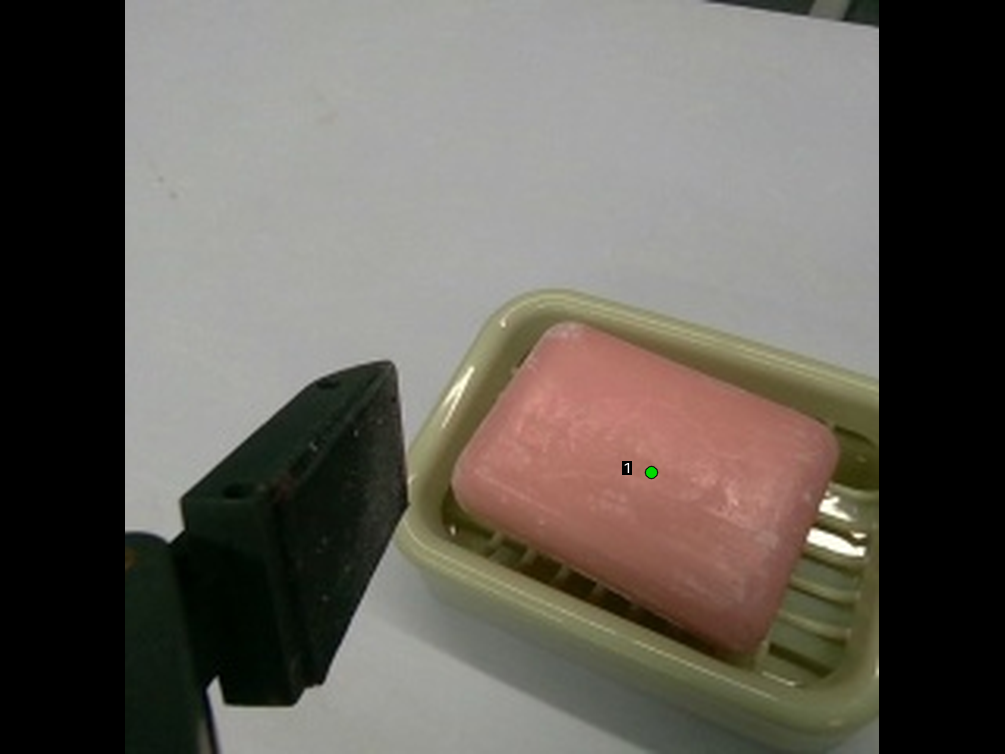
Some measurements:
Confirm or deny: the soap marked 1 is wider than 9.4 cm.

nope

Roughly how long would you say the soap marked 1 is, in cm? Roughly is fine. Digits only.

7

